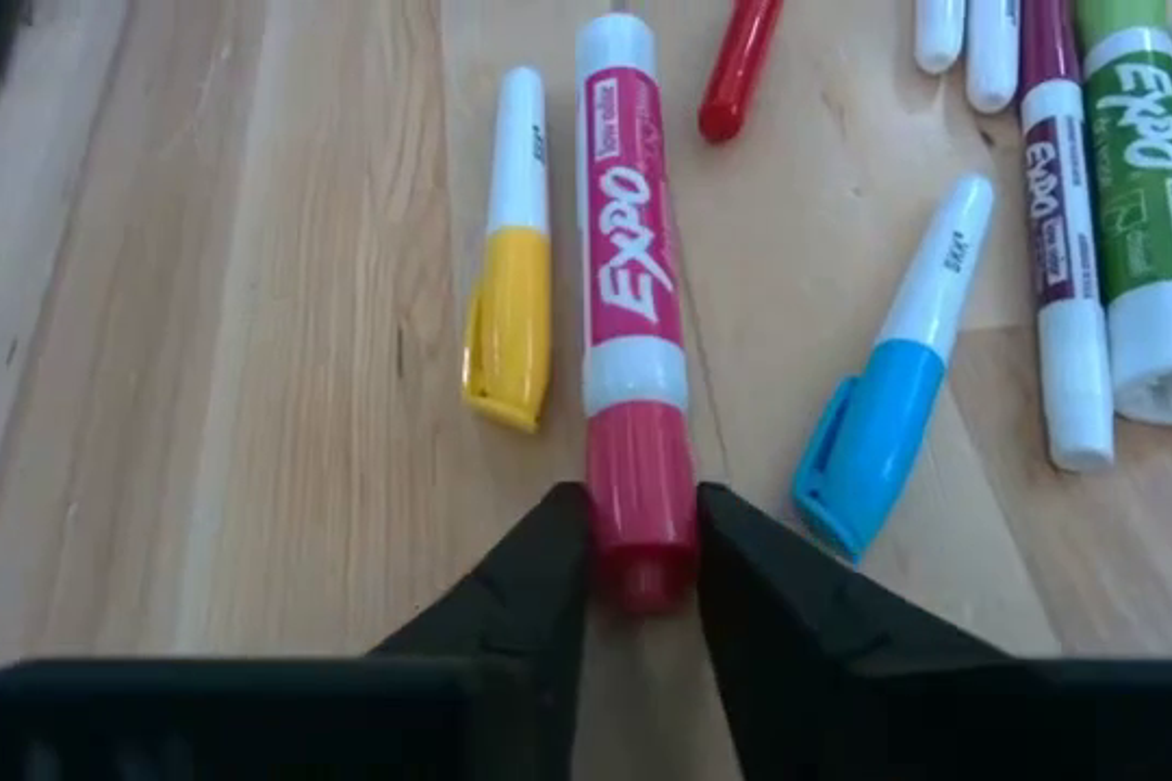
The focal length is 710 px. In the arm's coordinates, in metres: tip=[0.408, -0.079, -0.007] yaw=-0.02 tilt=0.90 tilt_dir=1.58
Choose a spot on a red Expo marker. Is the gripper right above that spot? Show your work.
Red Expo marker: at (619, 239)
Going straight down, the gripper lands at: (644, 519)
Gap right in the image ≈ -0.003 m
Gap up in the image ≈ 0.042 m
Image right, in the arm's axes = (cos(yaw), sin(yaw)) = (cos(-0.02), sin(-0.02)) = (1.000, -0.020)
Image up, in the arm's axes = (-sin(yaw), cos(yaw)) = (0.020, 1.000)
Move = gap right × image right + gap up × image up = -0.003 × (1.000, -0.020) + 0.042 × (0.020, 1.000) = (-0.002, 0.042) m
New position = tip + move = (0.408, -0.079) + (-0.002, 0.042) = (0.406, -0.037) m
Length of the move = √((-0.002)² + 0.042²) = 0.042 m
Lined up (within 0.02 m)? 0.042 ≥ 0.02, so no
